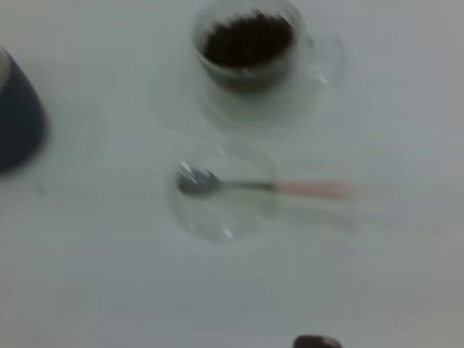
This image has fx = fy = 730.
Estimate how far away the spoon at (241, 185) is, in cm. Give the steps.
Actual size ~ 13.2 cm
Edges: (176, 178), (348, 199)
Size in pixels = sqrt((348 - 176)**2 + (199 - 178)**2) = 173 px
Depth = focal length * actual size / size in pixels = 730 * 13.2 / 173 = 55.7 cm
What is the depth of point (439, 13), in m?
0.617
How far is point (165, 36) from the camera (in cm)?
64.9
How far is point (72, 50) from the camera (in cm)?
65.5
